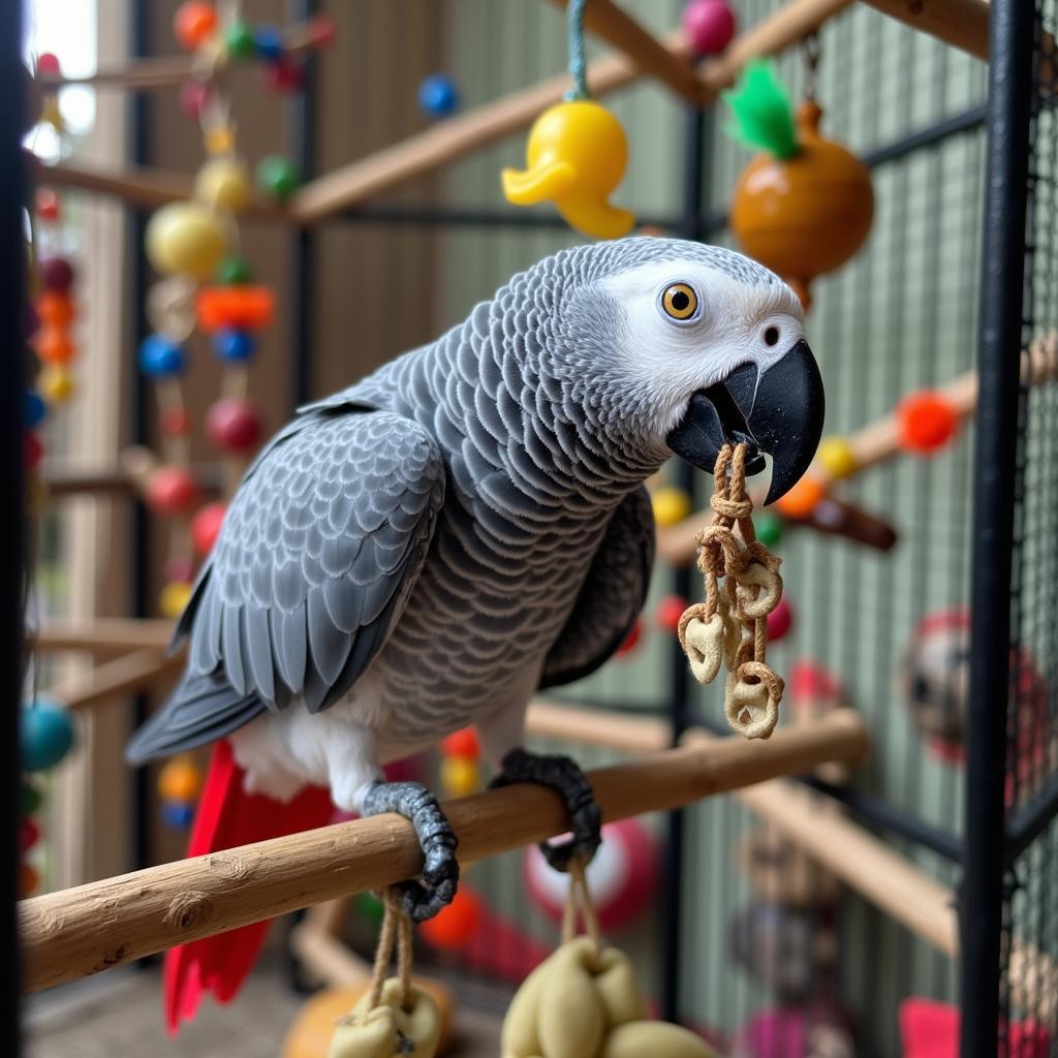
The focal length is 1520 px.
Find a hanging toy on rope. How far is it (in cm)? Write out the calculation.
Location: (796, 182)
Edge pixels: (764, 61), (810, 305)
Apparent size = √((810 − 764)² + (305 − 61)²) = 248 px
Real size ≈ 9.4 cm
Distance = focal length × real size ÷ apparent size = 1520 × 9.4 ÷ 248 = 57.6 cm
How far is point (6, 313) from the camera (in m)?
0.332
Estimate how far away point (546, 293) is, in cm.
51.0
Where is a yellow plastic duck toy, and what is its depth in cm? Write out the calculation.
Location: (574, 167)
Edge pixels: (557, 103), (595, 237)
Apparent size = √((595 − 557)² + (237 − 103)²) = 139 px
Real size ≈ 4.7 cm
Distance = focal length × real size ÷ apparent size = 1520 × 4.7 ÷ 139 = 51.4 cm
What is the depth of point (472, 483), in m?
0.523
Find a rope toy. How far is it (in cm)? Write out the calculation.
Location: (735, 605)
Edge pixels: (725, 444), (743, 735)
Apparent size = √((743 − 725)² + (735 − 444)²) = 292 px
Real size ≈ 8.5 cm
Distance = focal length × real size ÷ apparent size = 1520 × 8.5 ÷ 292 = 44.2 cm
